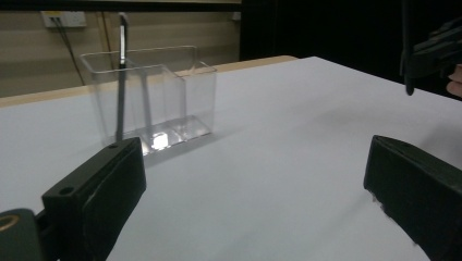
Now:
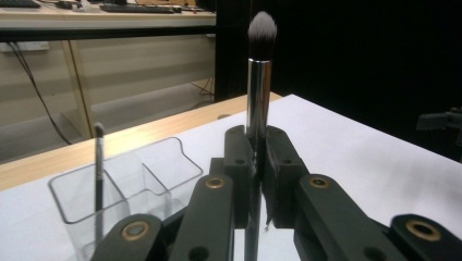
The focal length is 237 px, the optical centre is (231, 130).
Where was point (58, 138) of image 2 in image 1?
hidden
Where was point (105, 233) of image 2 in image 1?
[125, 97]
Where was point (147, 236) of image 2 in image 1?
on the gripper
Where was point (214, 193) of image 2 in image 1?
on the gripper
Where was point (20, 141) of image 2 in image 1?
hidden
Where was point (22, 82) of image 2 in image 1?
[63, 57]
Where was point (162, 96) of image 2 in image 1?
hidden
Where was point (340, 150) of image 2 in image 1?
[360, 96]
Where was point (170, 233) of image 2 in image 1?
on the gripper
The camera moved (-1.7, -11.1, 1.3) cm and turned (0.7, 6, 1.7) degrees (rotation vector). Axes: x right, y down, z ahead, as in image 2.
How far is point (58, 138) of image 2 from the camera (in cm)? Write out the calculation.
In image 1: hidden, so can't triangulate
Depth ≈ 146.9 cm
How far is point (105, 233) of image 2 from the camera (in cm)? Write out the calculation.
In image 1: (125, 97)
Lens distortion: small
Corrected for the turn = (125, 97) rotated by (-0.7, -6, -1.7) degrees = (93, 102)
Disparity in y = 102 - 233 = -131 px
Pixels from centre = 102 - 130 = -28 px
Depth = (focal length · move down - pixels from centre · move ahead) / disparity = (237 · (-11.1) - (-28) · 1.3) / (-131) = (-2630.7 - (-36.4)) / (-131) = -2594.3 / (-131) = 19.8 cm
